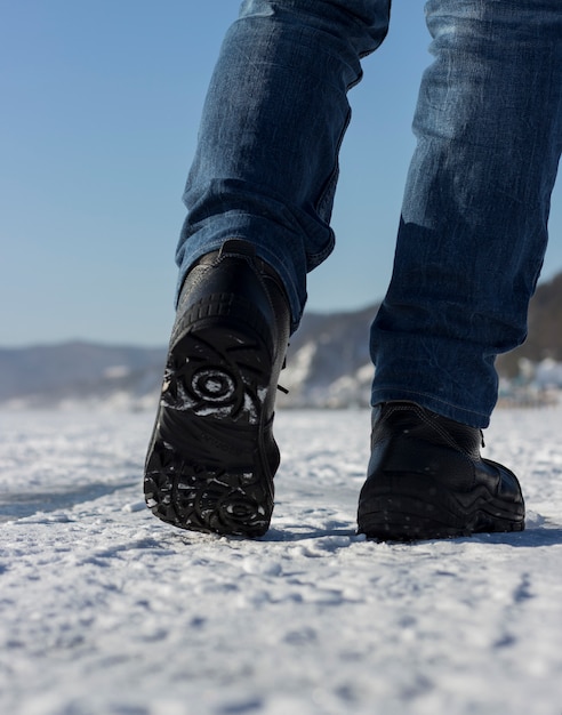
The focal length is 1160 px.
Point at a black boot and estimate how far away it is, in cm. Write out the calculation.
Pixel: (221, 398)
Edges: (205, 530), (239, 242)
Apparent size = sqrt((239 - 205)^2 + (530 - 242)^2) = 290 px
True size ≈ 25.0 cm
Depth = focal length * true size / apparent size = 1160 * 25.0 / 290 = 100.0 cm
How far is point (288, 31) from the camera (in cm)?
110.6
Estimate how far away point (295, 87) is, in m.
1.096
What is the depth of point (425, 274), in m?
1.110
